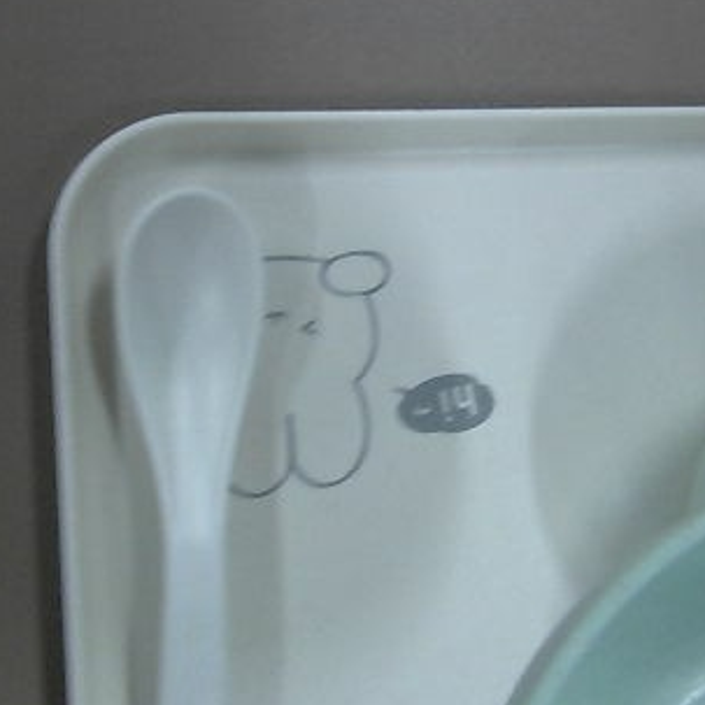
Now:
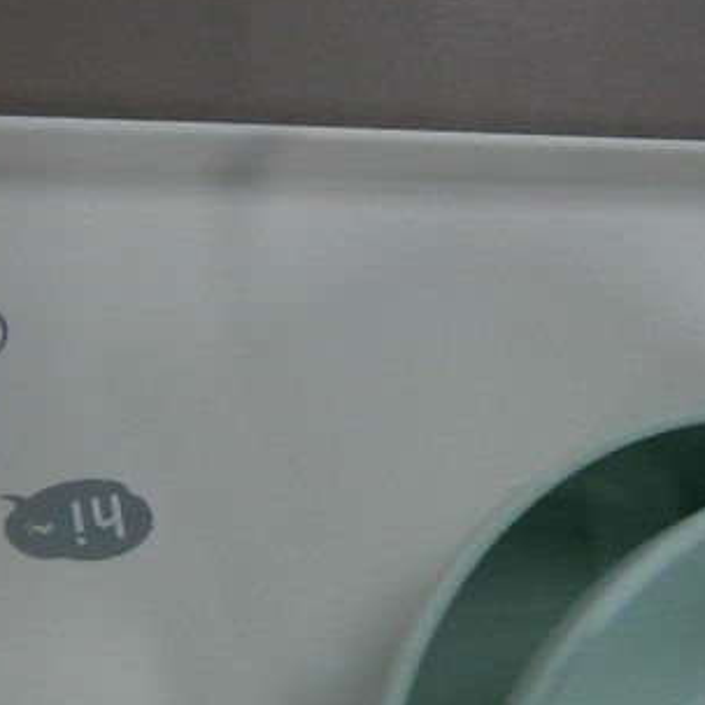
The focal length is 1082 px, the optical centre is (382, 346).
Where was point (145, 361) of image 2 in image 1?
[484, 288]
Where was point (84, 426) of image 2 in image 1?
[446, 337]
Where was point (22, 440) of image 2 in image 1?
[405, 349]
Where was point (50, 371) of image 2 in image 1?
[420, 297]
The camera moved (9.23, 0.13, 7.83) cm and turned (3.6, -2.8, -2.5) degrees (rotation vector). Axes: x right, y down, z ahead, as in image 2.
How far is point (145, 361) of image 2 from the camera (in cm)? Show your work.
Match in image 1: (484, 288)
Lens distortion: small
Corrected for the turn = (484, 288) rotated by (-3.6, 2.8, 2.5) degrees = (538, 362)
Shift in x = 538 - 145 = 393 px
Pixels from centre = 538 - 382 = 156 px
Depth = (focal length * move right - pixels from centre * move ahead) / shift = (1082 * 9.23 - 156 * 7.83) / 393 = (9986.86 - 1221.48) / 393 = 8765.38 / 393 = 22.3 cm
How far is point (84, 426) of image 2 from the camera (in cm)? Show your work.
Match in image 1: (446, 337)
Lens distortion: small
Corrected for the turn = (446, 337) rotated by (-3.6, 2.8, 2.5) degrees = (498, 409)
Shift in x = 498 - 84 = 414 px
Pixels from centre = 498 - 382 = 116 px
Depth = (focal length * move right - pixels from centre * move ahead) / shift = (1082 * 9.23 - 116 * 7.83) / 414 = (9986.86 - 908.28) / 414 = 9078.58 / 414 = 21.9 cm
